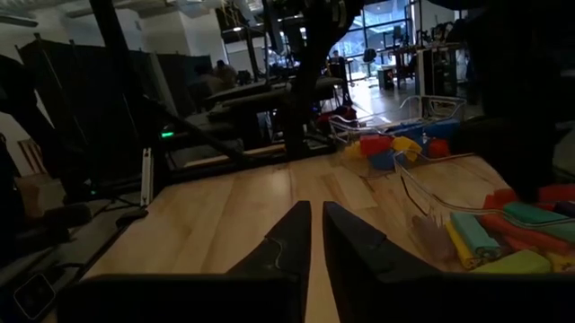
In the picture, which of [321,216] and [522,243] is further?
[321,216]

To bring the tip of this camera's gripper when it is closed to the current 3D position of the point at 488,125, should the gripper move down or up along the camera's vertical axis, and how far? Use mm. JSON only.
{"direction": "up", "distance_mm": 57}

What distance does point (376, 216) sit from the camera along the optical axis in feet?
1.450

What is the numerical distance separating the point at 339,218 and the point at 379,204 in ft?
1.343

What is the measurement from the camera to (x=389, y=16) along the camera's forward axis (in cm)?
389.2

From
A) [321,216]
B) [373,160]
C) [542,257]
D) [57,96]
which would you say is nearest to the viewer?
[542,257]

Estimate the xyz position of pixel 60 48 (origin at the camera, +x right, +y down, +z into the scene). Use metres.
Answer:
(-1.817, -0.914, 2.271)

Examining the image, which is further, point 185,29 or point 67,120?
point 185,29

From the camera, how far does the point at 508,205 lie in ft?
1.062

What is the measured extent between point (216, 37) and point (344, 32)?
426.1 centimetres

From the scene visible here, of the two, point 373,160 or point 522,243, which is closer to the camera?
point 522,243

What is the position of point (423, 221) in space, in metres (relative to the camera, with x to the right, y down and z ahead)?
(0.179, 0.078, 0.393)

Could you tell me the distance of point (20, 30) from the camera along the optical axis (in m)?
3.409

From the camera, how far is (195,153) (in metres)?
1.053

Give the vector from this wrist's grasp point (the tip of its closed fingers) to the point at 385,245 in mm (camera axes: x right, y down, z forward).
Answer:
(12, 1, -39)

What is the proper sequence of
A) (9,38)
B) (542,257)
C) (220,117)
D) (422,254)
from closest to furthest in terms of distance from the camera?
(542,257) → (422,254) → (220,117) → (9,38)

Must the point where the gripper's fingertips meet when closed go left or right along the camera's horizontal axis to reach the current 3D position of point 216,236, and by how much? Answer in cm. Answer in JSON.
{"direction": "left", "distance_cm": 13.5}

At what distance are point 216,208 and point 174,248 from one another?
126mm

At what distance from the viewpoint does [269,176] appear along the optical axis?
0.697 m

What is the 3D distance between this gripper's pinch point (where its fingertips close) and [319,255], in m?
0.292

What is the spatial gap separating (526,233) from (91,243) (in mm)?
668

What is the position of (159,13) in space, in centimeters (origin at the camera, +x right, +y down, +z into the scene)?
(-188.1, -214.0, 412.1)

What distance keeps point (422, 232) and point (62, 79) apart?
9.053 feet

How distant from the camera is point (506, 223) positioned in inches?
12.59

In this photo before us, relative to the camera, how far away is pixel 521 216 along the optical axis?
12.03 inches

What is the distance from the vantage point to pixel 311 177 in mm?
639

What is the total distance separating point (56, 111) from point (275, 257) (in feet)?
9.576
